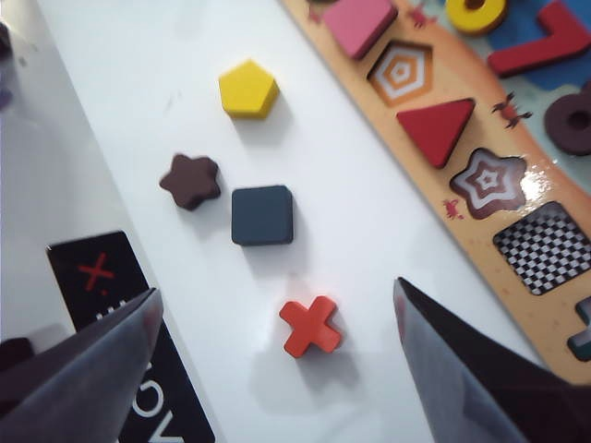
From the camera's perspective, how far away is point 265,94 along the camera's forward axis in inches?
9.51

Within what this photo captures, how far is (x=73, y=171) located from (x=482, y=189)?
28.2cm

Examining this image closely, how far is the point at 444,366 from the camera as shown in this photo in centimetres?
8.5

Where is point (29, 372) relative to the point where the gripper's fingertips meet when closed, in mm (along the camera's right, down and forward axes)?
(-41, -9, -18)

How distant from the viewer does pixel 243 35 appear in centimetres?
26.3

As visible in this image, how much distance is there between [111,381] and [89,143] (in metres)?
0.263

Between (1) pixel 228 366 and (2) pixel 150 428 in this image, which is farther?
(2) pixel 150 428

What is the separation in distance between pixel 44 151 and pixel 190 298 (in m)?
0.183

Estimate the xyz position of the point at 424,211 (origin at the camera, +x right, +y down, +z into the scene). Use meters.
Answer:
(0.065, -0.004, 0.220)

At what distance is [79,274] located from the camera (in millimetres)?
303

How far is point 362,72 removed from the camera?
233 millimetres

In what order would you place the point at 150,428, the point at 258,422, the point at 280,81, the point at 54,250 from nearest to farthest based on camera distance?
the point at 258,422
the point at 280,81
the point at 150,428
the point at 54,250

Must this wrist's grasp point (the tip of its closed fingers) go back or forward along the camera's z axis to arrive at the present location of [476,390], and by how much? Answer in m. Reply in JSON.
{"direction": "back", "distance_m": 0.024}

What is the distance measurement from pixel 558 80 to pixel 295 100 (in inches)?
5.23

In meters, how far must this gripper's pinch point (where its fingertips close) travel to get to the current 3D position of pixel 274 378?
0.140

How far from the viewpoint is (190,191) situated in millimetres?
239

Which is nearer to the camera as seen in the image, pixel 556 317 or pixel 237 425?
pixel 556 317

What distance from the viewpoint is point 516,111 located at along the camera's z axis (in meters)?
0.198

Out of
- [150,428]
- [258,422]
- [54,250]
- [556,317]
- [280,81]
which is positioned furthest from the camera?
[54,250]

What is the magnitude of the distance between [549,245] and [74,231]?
304 millimetres

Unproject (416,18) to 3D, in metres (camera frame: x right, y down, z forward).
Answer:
(0.060, -0.105, 0.220)

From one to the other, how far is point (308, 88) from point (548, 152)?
0.130 metres

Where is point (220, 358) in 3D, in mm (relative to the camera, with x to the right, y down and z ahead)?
(-45, 78, 236)

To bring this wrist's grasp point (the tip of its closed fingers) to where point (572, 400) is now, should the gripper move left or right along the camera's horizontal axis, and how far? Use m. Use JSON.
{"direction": "right", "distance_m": 0.043}

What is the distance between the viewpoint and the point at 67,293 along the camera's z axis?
30.3cm

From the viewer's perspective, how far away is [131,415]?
281 millimetres
